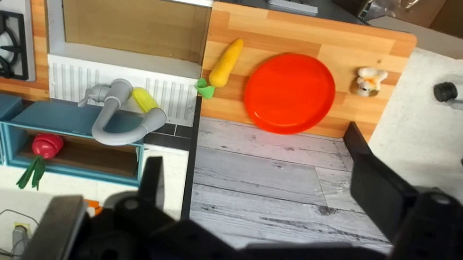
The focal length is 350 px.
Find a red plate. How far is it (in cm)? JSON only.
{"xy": [290, 92], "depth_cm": 71.7}
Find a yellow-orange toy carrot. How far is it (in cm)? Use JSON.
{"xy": [226, 64], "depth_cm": 66.4}
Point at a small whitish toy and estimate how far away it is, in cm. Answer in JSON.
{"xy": [369, 81], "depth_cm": 68.9}
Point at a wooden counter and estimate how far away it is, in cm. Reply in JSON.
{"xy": [356, 42], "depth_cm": 66.5}
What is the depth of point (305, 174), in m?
0.651
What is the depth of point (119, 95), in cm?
70.2
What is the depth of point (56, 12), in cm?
71.8
